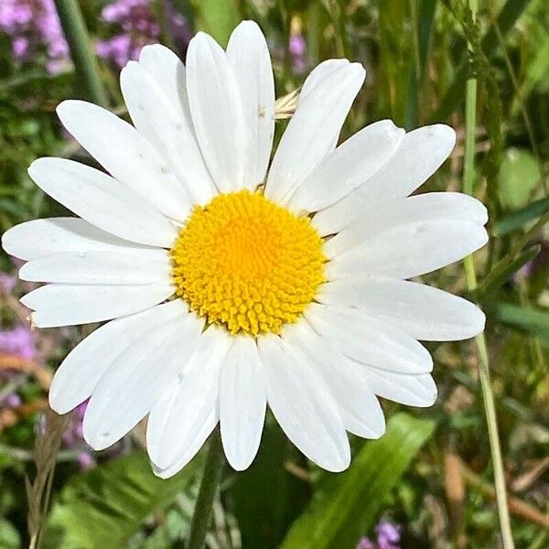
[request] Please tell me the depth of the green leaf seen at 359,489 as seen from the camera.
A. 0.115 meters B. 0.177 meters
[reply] B
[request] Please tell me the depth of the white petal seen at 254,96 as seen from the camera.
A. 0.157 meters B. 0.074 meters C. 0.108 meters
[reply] A
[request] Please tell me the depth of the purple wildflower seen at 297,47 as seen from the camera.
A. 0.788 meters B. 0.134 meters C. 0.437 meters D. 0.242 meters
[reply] D
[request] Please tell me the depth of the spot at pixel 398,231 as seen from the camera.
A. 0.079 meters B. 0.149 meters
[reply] B
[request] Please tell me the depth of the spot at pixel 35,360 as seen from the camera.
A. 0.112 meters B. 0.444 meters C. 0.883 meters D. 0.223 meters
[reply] D
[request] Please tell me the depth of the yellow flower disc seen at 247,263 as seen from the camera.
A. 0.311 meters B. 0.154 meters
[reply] B
